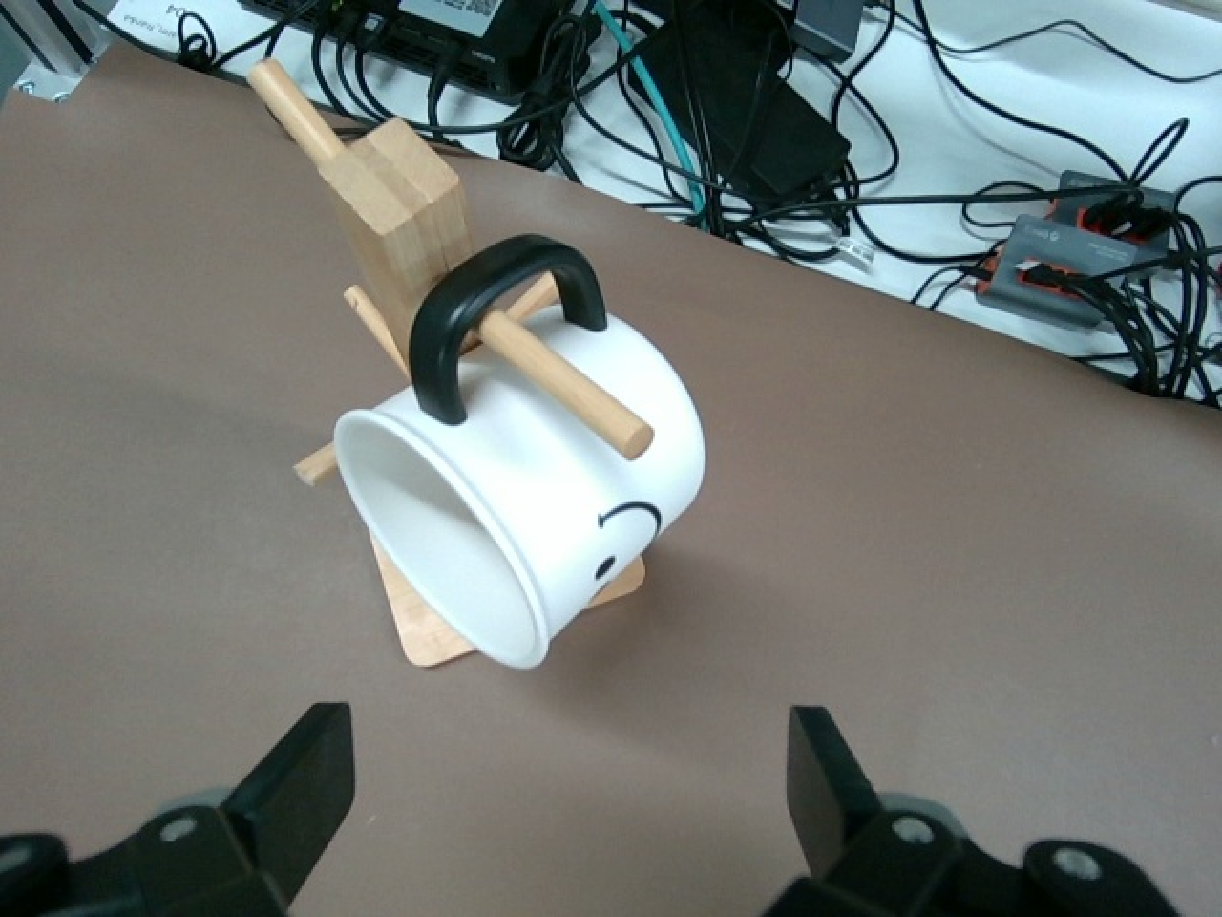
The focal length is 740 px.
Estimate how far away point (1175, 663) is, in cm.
50.4
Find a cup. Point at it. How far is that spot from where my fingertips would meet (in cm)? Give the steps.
Where the fingertips would meet: pixel (570, 746), depth ≈ 16.4 cm
Cup: pixel (493, 497), depth ≈ 19.3 cm
Forward = object depth - fingertip depth = 19.3 - 16.4 = 2.9 cm
Right of the fingertips ≈ -2.2 cm
Down from the fingertips ≈ -5.4 cm
Straight-line distance = sqrt(forward^2 + right^2 + down^2) = sqrt(2.9^2 + (-2.2)^2 + (-5.4)^2) = 6.5 cm
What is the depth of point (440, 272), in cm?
20.1
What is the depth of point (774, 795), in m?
0.46
